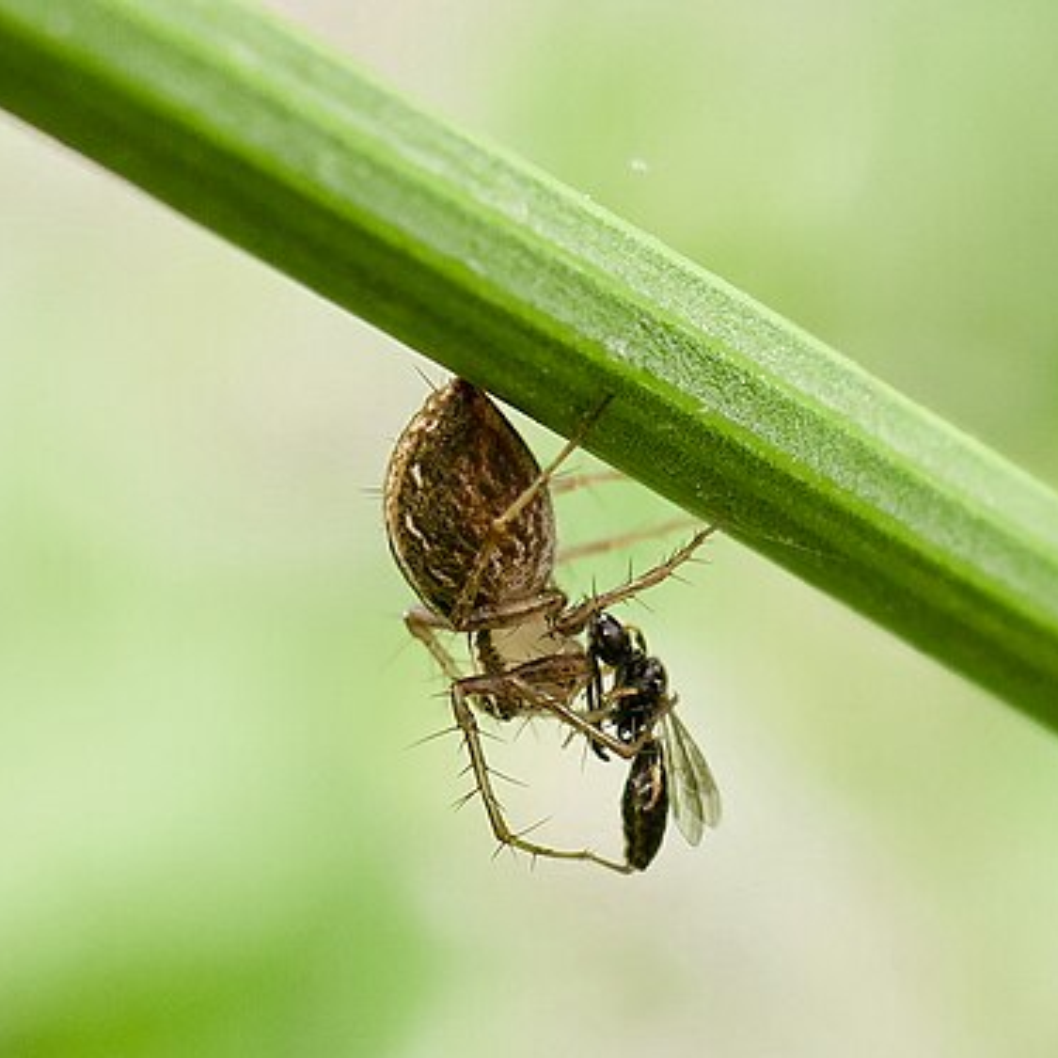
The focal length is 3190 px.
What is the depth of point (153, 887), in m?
0.074
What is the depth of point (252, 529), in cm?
8.0
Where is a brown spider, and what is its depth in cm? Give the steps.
Pixel: (534, 622)
Edges: (416, 413), (658, 842)
Apparent size = √((658 − 416)² + (842 − 413)²) = 493 px
Physical size ≈ 1.1 cm
Depth = focal length × physical size / apparent size = 3190 × 1.1 / 493 = 7.1 cm
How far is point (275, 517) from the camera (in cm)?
8.1
